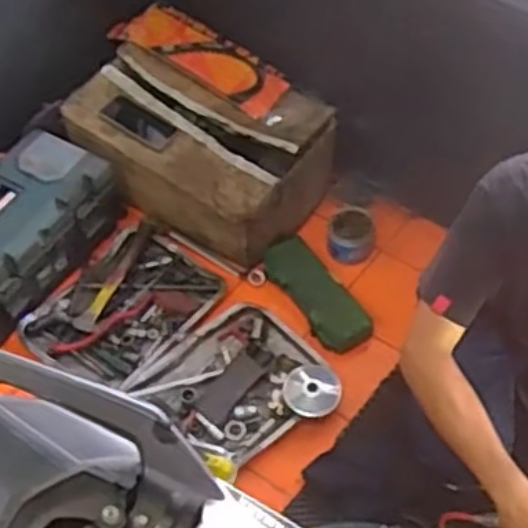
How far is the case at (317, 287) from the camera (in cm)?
181.6
